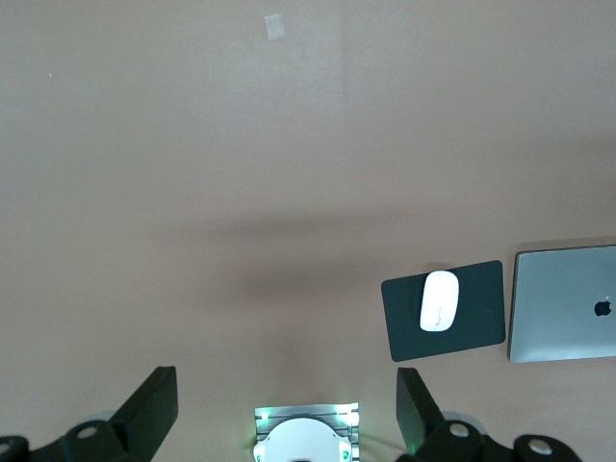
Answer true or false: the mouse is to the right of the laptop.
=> false
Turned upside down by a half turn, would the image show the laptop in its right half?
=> no
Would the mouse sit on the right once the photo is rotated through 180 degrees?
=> no
